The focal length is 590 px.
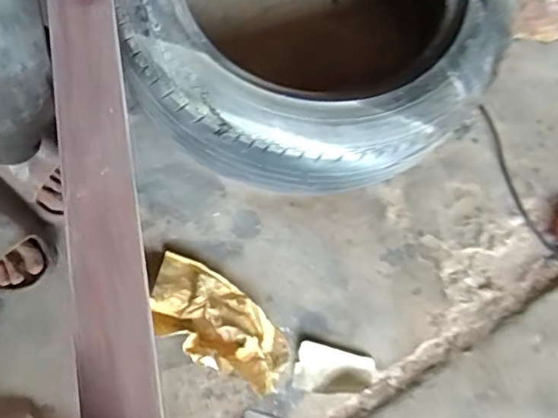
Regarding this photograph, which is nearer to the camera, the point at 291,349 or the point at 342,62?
the point at 291,349

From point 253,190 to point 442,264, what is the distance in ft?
1.04

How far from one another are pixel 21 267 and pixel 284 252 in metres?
0.39

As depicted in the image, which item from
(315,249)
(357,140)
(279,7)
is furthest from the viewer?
(279,7)

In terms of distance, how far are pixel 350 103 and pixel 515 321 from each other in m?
0.44

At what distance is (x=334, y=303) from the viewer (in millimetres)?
904

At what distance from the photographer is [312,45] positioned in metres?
1.00

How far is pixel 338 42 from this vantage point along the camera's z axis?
1.00 metres

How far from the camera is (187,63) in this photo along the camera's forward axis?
0.75 meters

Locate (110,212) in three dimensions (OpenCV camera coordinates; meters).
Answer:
(-0.112, 0.002, 0.380)

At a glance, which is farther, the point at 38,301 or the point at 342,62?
the point at 342,62

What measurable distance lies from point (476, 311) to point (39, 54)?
2.442ft

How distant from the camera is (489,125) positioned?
102.7 centimetres

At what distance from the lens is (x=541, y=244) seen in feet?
3.25

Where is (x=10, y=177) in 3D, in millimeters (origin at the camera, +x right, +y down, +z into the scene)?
(-397, -47, 831)

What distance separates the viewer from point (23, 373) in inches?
31.12

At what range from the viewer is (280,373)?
2.853 feet

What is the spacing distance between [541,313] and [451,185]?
23.2 cm

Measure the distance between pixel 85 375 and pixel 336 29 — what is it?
80.2cm

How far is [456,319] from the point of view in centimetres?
94.3

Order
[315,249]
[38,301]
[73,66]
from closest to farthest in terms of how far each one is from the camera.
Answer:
1. [73,66]
2. [38,301]
3. [315,249]

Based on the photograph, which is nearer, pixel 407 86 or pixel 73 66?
pixel 73 66

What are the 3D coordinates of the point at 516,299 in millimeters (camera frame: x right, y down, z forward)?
(361, 136, 964)
